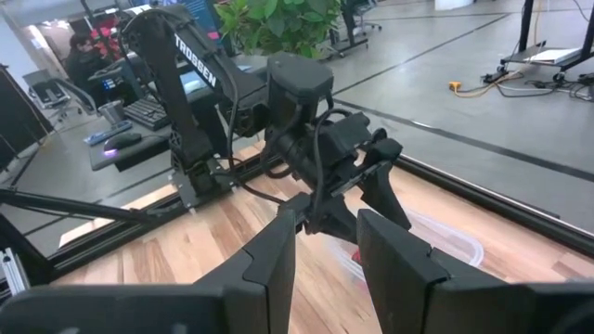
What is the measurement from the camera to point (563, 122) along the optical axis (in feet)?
6.984

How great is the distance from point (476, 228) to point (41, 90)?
627.2 centimetres

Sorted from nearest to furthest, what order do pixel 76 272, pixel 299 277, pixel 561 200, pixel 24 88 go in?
pixel 299 277 < pixel 76 272 < pixel 561 200 < pixel 24 88

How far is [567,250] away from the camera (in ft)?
1.329

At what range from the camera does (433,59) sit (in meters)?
3.857

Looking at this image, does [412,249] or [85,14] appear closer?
[412,249]

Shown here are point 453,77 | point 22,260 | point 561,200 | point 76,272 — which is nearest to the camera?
point 22,260

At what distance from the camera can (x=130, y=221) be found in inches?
25.82

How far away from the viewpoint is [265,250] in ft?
0.240

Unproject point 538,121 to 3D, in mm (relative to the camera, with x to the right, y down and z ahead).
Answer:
(1780, -354, 2210)

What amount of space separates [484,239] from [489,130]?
2187 mm

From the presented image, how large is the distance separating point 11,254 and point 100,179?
9.887ft

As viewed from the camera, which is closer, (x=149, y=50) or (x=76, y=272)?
(x=149, y=50)

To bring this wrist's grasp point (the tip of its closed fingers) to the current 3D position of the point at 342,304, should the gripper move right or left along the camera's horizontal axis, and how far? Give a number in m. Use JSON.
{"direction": "right", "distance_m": 0.051}

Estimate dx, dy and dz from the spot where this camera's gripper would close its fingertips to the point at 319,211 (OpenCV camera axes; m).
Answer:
(0.011, 0.026, 0.202)

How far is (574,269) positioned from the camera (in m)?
0.383

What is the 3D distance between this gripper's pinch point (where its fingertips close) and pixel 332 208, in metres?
0.208

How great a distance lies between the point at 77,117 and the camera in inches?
207.19

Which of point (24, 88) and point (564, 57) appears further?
point (24, 88)

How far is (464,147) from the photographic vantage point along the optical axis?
85.08 inches

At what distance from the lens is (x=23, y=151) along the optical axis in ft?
14.228

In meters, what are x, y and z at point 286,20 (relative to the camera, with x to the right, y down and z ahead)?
(-0.020, -0.241, 0.490)

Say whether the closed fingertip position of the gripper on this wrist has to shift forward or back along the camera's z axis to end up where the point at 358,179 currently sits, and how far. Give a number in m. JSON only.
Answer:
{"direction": "forward", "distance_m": 0.252}

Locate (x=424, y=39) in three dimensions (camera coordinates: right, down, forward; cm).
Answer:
(198.3, -203.6, 470.9)

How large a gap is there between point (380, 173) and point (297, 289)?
230 millimetres

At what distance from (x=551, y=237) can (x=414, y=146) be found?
200.2cm

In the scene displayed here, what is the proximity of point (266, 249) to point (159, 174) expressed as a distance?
313.6 cm
